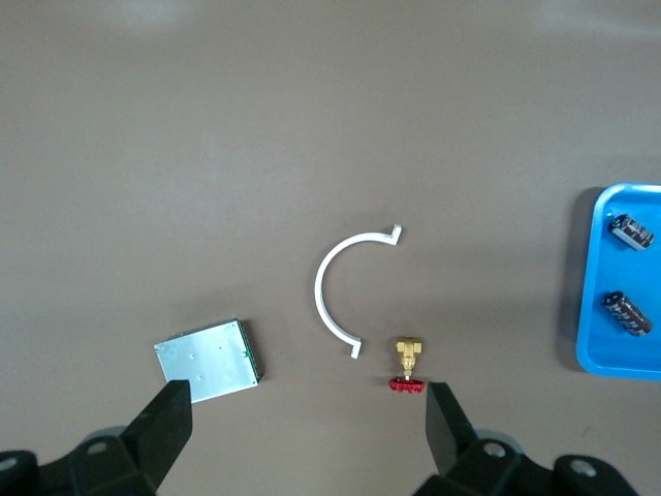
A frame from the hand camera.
**how far to the white curved clip from the fingertips
Measure in metres. Use a full sentence.**
The gap between the jaw tips and the white curved clip is about 0.411 metres.

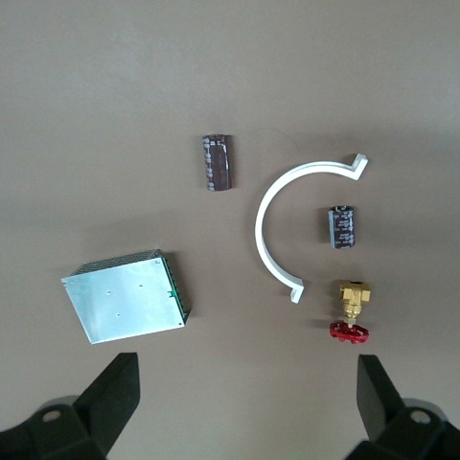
**how far to the curved white clip from the fingertips
Measure in metres. Use a full sentence.**
The gap between the jaw tips and the curved white clip is about 0.304 metres.

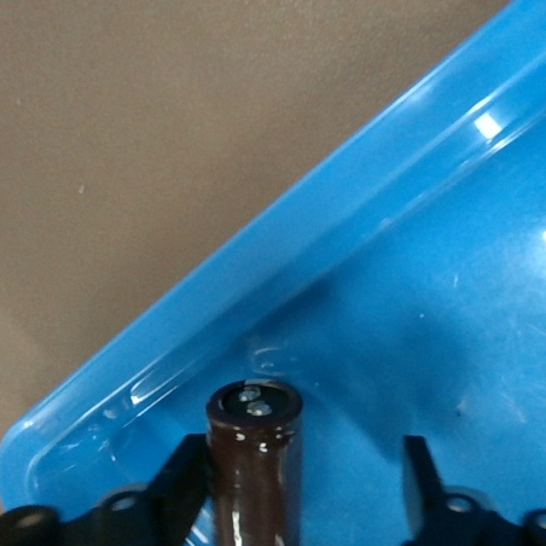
**how far to the dark brown electrolytic capacitor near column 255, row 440 from the fingertips
Measure in metres. Use a full sentence.**
The gap between the jaw tips and the dark brown electrolytic capacitor is about 0.052 metres.

